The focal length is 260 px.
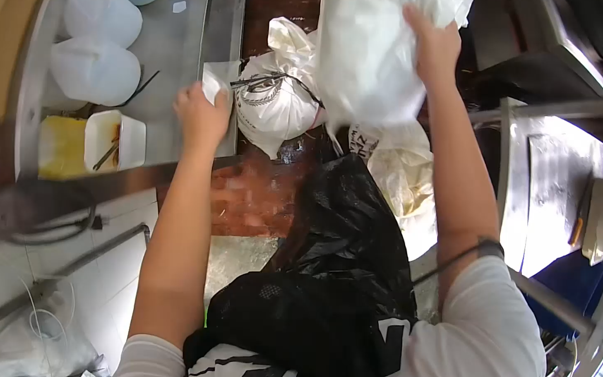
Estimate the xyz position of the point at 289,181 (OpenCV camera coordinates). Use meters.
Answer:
(-0.054, -0.031, 1.194)

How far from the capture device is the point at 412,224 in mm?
858

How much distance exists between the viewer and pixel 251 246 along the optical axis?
4.387 ft

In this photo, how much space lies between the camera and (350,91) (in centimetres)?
36.2

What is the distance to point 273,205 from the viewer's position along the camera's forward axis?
1.198 metres

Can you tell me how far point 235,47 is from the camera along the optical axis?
36.21 inches

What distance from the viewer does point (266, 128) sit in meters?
0.830

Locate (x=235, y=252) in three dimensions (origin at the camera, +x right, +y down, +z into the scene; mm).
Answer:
(-363, 354, 1345)

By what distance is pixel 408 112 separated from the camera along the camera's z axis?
431 mm

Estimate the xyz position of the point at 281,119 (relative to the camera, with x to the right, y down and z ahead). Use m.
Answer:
(-0.063, -0.226, 0.811)

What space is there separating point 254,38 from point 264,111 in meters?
0.680

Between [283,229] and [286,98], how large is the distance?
25.63 inches

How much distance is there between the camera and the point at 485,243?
0.261m

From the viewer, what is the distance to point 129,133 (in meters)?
0.447
